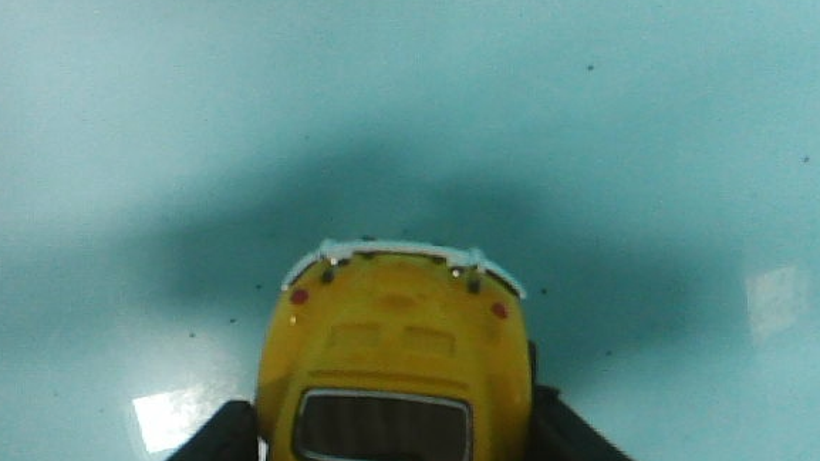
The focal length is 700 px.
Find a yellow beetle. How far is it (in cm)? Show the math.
Position in the image: (394, 386)
Edge pixels: (269, 448), (523, 448)
Size in the image = 523 - 269 = 254 px
Actual size ≈ 3.9 cm
Distance from the camera = focal length · actual size / size in the image = 700 · 3.9 / 254 = 10.7 cm
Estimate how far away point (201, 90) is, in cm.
14.1
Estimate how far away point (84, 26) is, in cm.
13.8
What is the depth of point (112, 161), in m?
0.143
